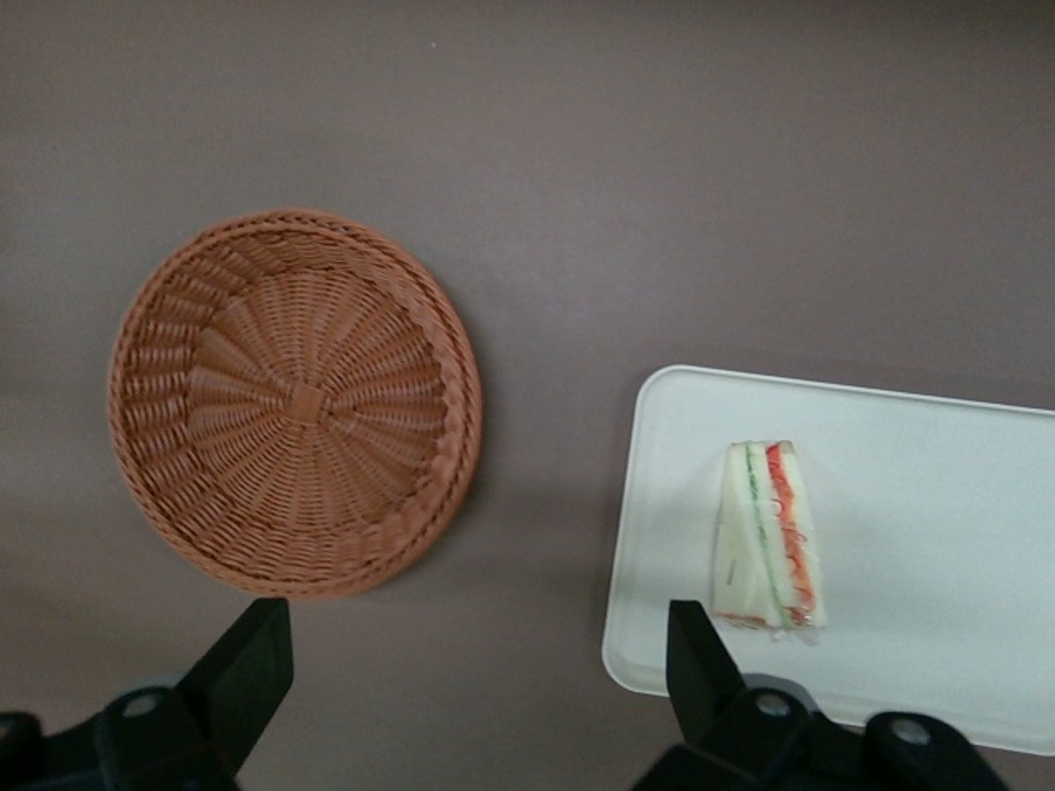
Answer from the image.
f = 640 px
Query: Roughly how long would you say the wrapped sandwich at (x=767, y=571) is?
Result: about 5.5 inches
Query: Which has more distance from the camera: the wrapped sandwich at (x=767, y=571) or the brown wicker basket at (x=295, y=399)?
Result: the brown wicker basket
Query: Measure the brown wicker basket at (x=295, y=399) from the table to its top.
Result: about 2.3 inches
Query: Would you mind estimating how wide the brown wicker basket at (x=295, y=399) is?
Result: about 11.4 inches
